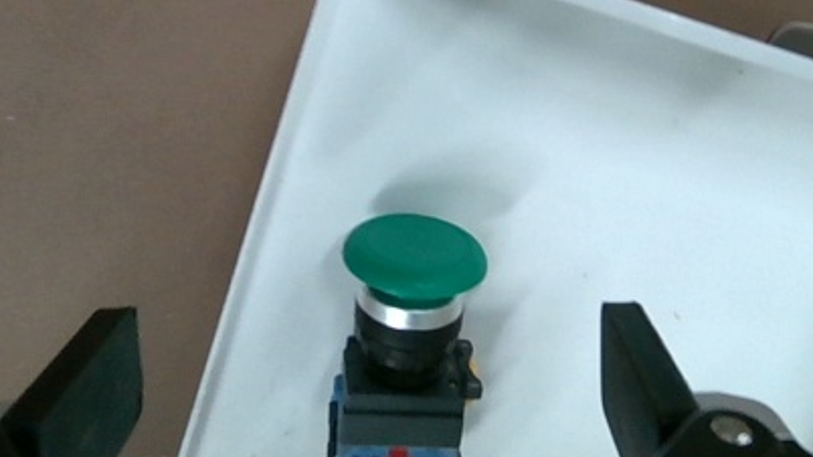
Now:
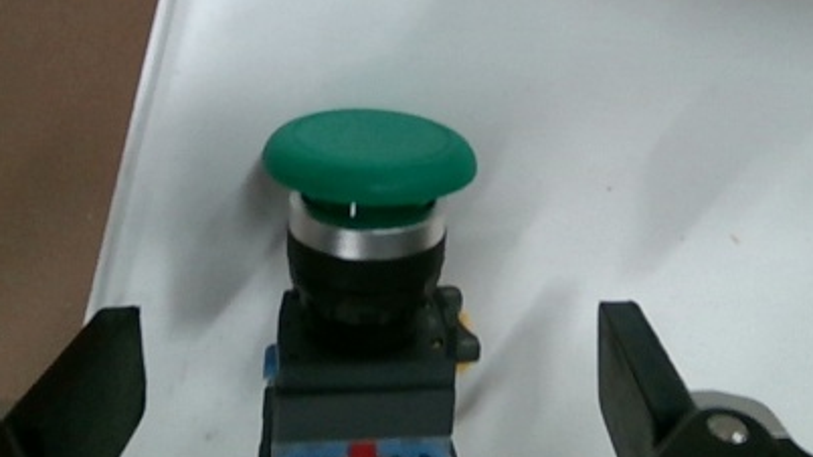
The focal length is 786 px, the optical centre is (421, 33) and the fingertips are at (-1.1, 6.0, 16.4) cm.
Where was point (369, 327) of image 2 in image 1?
[408, 372]
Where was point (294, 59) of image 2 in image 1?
[365, 181]
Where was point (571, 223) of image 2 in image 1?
[556, 299]
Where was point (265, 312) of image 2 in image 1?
[334, 349]
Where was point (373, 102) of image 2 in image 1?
[417, 208]
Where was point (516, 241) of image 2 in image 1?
[514, 310]
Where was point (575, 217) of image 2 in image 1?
[559, 295]
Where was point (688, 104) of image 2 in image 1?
[648, 217]
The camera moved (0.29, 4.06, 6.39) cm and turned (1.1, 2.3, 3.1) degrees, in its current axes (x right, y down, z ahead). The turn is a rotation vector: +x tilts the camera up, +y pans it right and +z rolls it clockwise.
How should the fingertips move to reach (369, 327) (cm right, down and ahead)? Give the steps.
Same point in image 1: (408, 372)
Lens distortion: small
Corrected for the turn = (408, 372) rotated by (-1.1, -2.3, -3.1) degrees = (395, 391)
Disparity in y = 391 - 327 = 64 px
Pixels from centre = 391 - 33 = 358 px
Depth = (focal length * move down - pixels from centre * move ahead) / disparity = (786 * 4.06 - 358 * 6.39) / 64 = (3191.16 - 2287.62) / 64 = 903.54 / 64 = 14.1 cm
Right of the camera = (x - centre x) * depth / focal length = (369 - 421) * 14.1 / 786 = -0.9 cm
Down from the camera = (y - centre y) * depth / focal length = (327 - 33) * 14.1 / 786 = 5.3 cm
From the fingertips = (right, down, depth) - fingertips = (-0.9, 5.3, 14.1) - (-1.1, 6.0, 16.4) = (0.2, -0.7, -2.3) cm
Would closing now pinch that exact spot? yes
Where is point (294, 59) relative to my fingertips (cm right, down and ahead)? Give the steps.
Same point in image 1: (365, 181)
Lens distortion: small
Corrected for the turn = (365, 181) rotated by (-1.1, -2.3, -3.1) degrees = (341, 201)
Disparity in y = 201 - 59 = 142 px
Pixels from centre = 201 - 33 = 168 px
Depth = (focal length * move down - pixels from centre * move ahead) / disparity = (786 * 4.06 - 168 * 6.39) / 142 = (3191.16 - 1073.52) / 142 = 2117.64 / 142 = 14.9 cm
Right of the camera = (x - centre x) * depth / focal length = (294 - 421) * 14.9 / 786 = -2.4 cm
Down from the camera = (y - centre y) * depth / focal length = (59 - 33) * 14.9 / 786 = 0.5 cm
From the fingertips = (right, down, depth) - fingertips = (-2.4, 0.5, 14.9) - (-1.1, 6.0, 16.4) = (-1.3, -5.5, -1.5) cm
Would closing now pinch that exact spot? no
